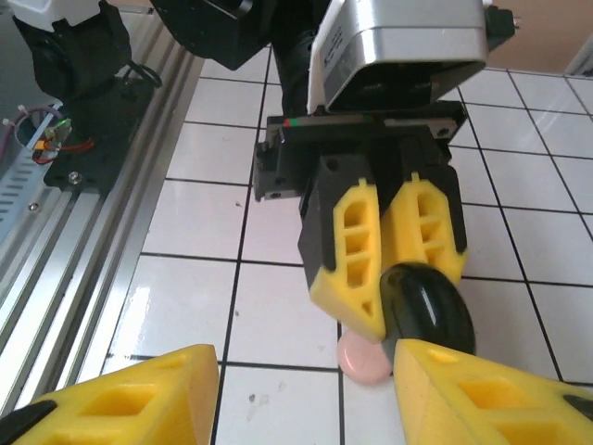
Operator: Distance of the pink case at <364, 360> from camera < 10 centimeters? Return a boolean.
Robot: false
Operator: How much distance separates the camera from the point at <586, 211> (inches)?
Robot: roughly 17.5 inches
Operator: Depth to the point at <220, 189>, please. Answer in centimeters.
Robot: roughly 41.8 centimeters
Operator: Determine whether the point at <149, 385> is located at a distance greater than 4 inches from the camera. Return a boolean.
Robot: false
